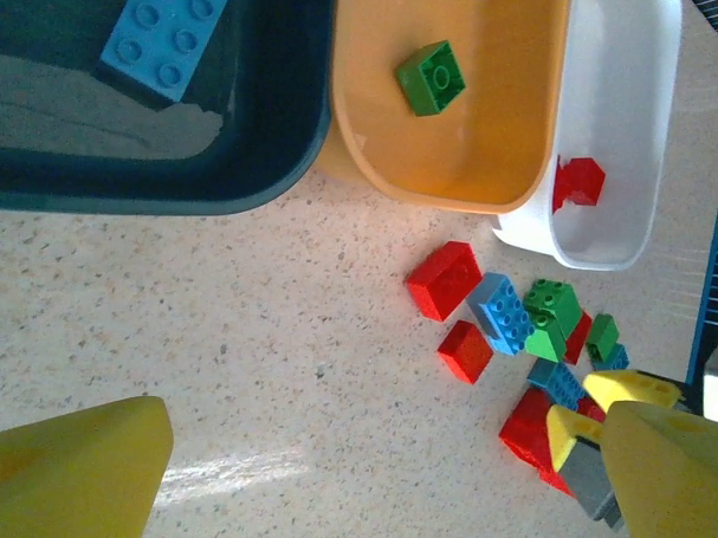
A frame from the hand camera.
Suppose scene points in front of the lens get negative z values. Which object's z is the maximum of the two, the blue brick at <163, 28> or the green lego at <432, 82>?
the blue brick

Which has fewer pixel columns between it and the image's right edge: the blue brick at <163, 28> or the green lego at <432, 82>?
the green lego

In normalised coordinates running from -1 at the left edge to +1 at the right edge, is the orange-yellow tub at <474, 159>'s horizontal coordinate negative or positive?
positive

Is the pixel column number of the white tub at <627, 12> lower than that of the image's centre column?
no

